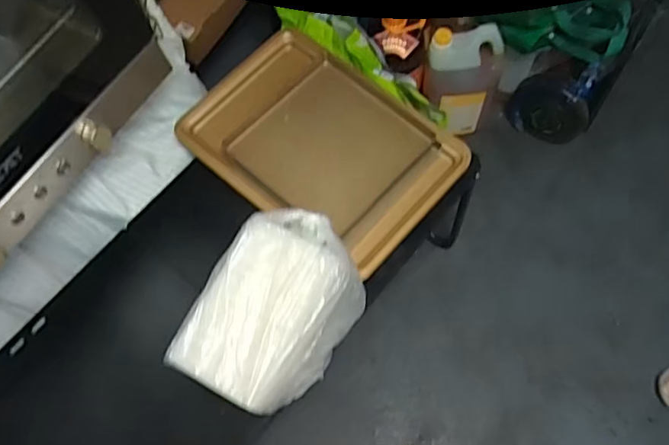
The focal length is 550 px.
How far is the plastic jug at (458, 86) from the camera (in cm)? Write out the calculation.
Edge pixels: (463, 30), (463, 135)
Actual size ~ 28.9 cm
Size in the image = 135 - 30 = 105 px
Depth = focal length * actual size / size in the image = 550 * 28.9 / 105 = 151.4 cm
